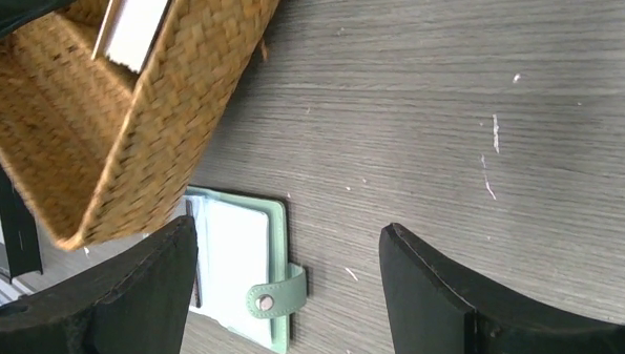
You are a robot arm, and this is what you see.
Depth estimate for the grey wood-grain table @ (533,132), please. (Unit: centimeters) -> about 19.7 centimeters
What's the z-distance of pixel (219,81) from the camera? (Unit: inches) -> about 9.2 inches
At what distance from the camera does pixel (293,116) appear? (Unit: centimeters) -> about 27.5 centimeters
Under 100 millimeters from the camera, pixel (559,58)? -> no
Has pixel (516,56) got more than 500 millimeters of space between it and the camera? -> no
